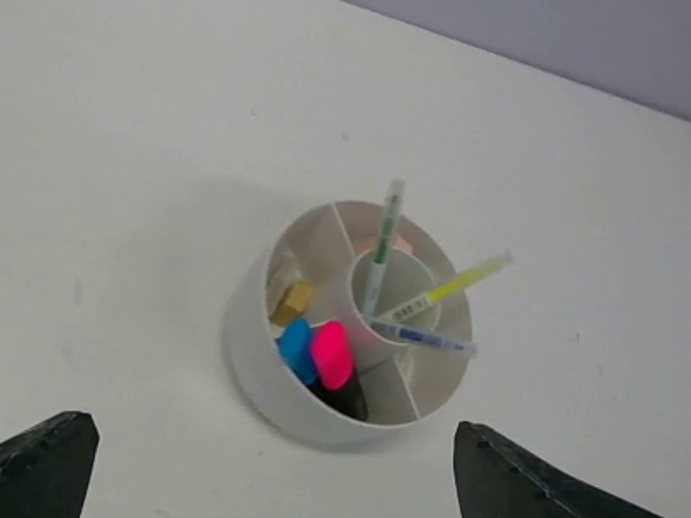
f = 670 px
**State the lateral offset of the blue pen at column 393, row 330 with respect to the gripper tips.**
Right by 2.4 in.

**How far the fingers are from the blue highlighter?**
About 8.8 in.

**Forward gap along the approach axis between gripper tips and the blue pen at column 393, row 330?**
About 7.0 in.

